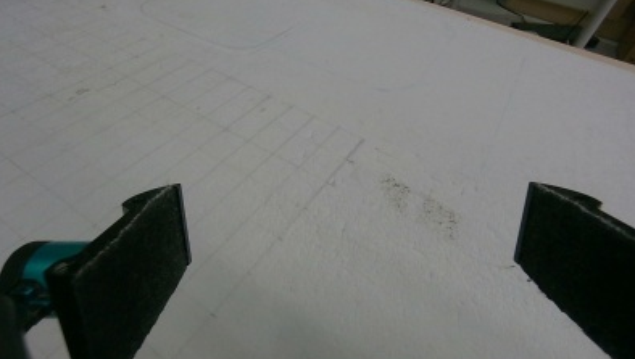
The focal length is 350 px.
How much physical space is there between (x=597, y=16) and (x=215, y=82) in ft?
6.089

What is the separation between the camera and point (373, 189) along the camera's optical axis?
0.674 ft

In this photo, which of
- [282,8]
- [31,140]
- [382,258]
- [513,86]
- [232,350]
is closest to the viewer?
[232,350]

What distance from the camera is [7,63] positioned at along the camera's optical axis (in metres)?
0.257

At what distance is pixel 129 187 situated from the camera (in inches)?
7.47

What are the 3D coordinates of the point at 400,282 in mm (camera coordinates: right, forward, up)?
(39, 166, -49)

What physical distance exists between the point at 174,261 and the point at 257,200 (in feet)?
0.354

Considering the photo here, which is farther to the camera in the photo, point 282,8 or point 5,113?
point 282,8

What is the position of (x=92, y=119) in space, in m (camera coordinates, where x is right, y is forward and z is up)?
(-0.145, 0.224, 0.039)

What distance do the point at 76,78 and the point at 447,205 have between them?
271 mm

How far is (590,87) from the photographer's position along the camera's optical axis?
0.313 m

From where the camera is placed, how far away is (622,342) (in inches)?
2.59

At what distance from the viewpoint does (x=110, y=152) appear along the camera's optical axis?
20.6cm

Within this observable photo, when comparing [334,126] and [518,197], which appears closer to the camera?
[518,197]

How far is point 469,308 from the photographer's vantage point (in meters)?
0.161

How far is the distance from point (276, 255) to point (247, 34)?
23.1 cm

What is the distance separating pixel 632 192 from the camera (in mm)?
225

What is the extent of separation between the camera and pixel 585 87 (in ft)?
1.025

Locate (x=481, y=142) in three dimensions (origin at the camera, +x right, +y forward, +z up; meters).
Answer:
(0.114, 0.245, 0.026)

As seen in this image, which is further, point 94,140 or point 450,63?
point 450,63

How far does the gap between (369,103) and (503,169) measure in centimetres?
10.2

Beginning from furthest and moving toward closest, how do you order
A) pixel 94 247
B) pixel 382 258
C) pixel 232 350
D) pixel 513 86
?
1. pixel 513 86
2. pixel 382 258
3. pixel 232 350
4. pixel 94 247

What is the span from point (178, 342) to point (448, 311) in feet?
0.386
